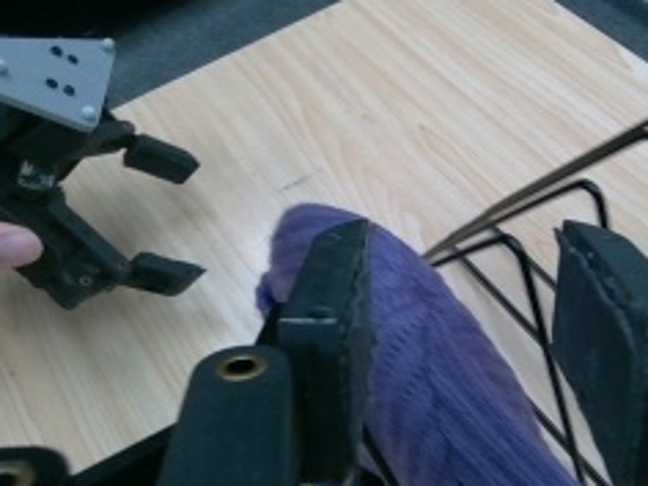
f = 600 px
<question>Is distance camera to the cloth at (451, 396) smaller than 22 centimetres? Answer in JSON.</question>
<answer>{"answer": true}</answer>
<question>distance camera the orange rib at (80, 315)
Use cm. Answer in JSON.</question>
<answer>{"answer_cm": null}</answer>
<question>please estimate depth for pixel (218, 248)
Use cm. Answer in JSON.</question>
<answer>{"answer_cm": 40}</answer>
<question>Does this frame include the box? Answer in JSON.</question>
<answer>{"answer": false}</answer>
